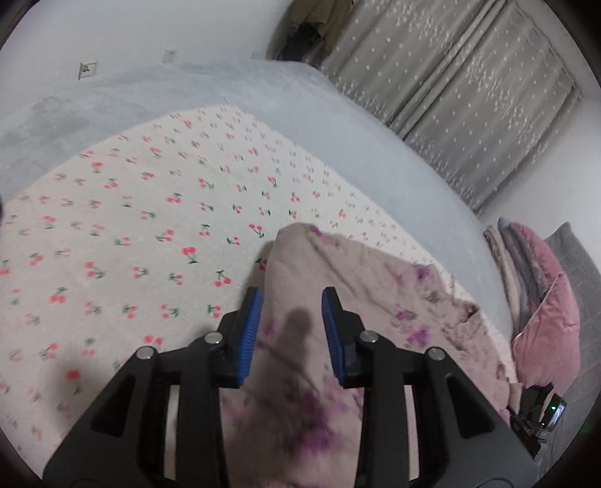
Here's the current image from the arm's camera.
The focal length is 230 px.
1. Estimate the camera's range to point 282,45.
58.4 inches.
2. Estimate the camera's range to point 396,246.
14.0 inches.
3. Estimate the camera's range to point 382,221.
15.1 inches.
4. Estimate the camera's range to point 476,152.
60.0 inches.
